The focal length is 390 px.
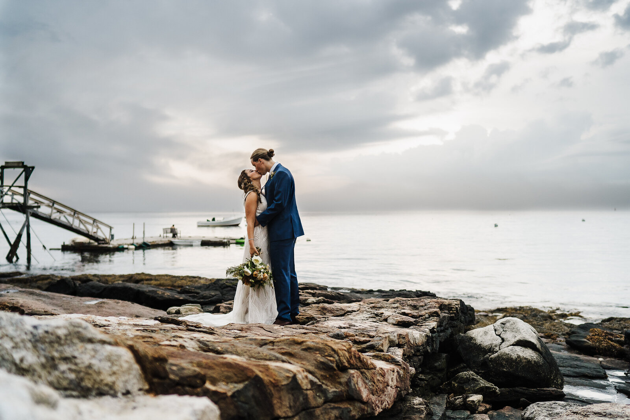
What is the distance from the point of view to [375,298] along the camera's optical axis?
1004 cm

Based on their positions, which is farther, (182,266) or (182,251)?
(182,251)

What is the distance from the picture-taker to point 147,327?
3.93 metres

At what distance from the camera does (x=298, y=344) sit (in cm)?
348

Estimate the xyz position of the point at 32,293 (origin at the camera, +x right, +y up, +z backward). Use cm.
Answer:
(-651, -193, -897)

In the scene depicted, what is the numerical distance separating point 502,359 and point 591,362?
357 centimetres

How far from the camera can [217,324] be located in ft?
18.7

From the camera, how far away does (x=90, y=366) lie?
1979 mm

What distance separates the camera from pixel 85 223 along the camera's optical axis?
129ft

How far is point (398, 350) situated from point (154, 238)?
178 ft

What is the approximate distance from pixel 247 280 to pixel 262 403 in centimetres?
344

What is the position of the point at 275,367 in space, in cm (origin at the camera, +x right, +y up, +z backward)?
(-29, -117, -288)

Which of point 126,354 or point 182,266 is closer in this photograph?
point 126,354

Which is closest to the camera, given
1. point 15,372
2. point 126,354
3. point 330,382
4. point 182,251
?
point 15,372

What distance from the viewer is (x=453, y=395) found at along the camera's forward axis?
19.1 ft

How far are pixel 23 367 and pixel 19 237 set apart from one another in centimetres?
3882

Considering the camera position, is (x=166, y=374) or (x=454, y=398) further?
(x=454, y=398)

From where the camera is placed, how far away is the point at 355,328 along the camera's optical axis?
553cm

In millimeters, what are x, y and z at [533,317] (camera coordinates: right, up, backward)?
(7708, -3802, -13719)

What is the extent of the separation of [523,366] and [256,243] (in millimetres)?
4723

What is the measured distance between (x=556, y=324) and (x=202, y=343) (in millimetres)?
13140

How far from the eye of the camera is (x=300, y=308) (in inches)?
277

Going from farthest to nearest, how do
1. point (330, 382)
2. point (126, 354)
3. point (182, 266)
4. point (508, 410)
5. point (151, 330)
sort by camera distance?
point (182, 266), point (508, 410), point (151, 330), point (330, 382), point (126, 354)
